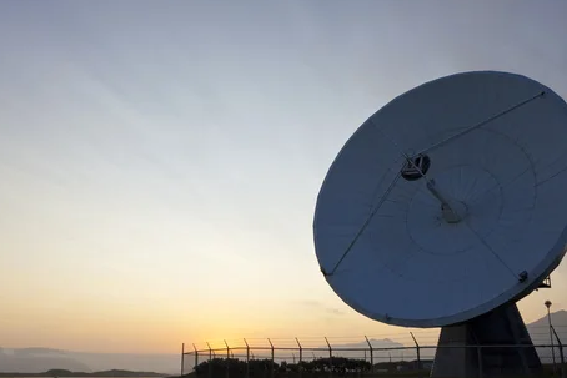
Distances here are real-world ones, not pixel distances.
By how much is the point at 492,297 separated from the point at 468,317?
1.17 metres

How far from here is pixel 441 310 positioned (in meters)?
26.8

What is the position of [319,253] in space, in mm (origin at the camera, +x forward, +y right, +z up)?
(32616, 1716, -3132)

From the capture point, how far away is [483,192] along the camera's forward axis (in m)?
30.1

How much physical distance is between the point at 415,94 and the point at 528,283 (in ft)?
38.5

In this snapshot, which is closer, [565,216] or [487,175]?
[565,216]

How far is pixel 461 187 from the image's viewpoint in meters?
31.1

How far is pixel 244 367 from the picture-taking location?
4809 centimetres

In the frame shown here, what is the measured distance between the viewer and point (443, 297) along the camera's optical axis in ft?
90.0

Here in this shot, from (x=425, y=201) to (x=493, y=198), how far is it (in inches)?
137

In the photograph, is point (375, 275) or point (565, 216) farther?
point (375, 275)

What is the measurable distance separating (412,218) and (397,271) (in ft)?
9.92

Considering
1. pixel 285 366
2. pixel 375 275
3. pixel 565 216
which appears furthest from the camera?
pixel 285 366

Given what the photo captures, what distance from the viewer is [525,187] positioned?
2811 cm

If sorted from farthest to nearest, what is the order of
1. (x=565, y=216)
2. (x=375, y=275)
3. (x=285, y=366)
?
(x=285, y=366) → (x=375, y=275) → (x=565, y=216)

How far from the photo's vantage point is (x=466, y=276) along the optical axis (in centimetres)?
2770

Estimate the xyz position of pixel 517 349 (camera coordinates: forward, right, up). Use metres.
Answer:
(30.66, 10.49, -7.22)

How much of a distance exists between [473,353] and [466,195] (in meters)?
7.17

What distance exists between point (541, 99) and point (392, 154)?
768 centimetres

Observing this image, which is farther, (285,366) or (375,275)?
(285,366)

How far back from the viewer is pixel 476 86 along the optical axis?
3089cm

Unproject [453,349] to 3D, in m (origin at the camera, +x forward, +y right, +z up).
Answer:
(31.32, 7.82, -7.39)

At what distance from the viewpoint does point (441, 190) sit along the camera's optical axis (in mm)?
31508
